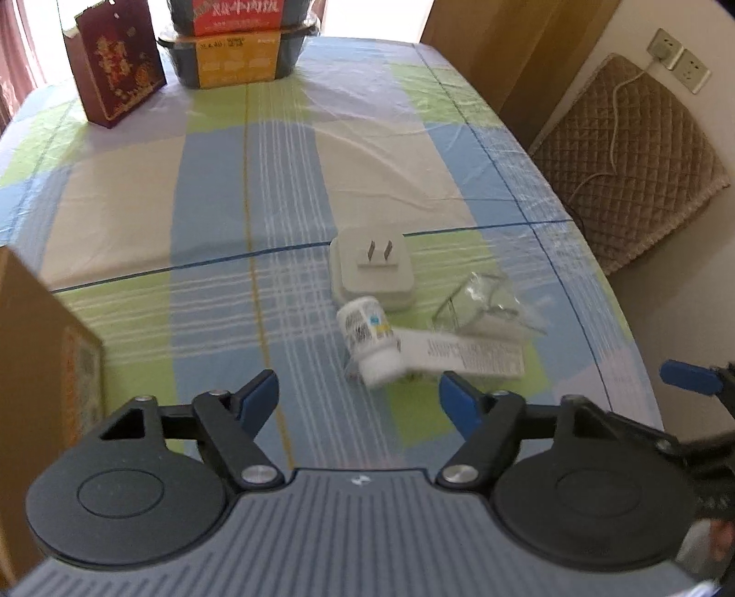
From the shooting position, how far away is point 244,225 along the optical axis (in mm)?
278

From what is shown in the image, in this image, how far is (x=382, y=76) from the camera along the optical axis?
44.1 cm

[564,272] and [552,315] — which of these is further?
[564,272]

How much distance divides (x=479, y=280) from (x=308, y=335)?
0.13m

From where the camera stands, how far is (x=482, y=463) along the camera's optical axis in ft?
0.20

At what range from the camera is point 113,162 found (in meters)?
0.28

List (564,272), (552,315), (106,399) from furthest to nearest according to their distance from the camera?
(564,272) > (552,315) > (106,399)

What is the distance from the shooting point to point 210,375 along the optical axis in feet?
0.71

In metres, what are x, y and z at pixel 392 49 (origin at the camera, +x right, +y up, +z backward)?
(0.058, 0.440, -0.503)

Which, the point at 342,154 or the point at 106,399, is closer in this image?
the point at 106,399

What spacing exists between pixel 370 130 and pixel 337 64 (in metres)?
0.18

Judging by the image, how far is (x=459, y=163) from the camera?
0.37m

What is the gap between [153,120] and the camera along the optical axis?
31.8cm

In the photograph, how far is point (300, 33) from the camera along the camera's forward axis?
0.32 m

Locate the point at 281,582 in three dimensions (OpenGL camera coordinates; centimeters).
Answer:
(-1.1, -4.0, -3.4)

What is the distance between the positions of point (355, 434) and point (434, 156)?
0.31 m

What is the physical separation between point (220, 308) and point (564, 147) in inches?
35.06
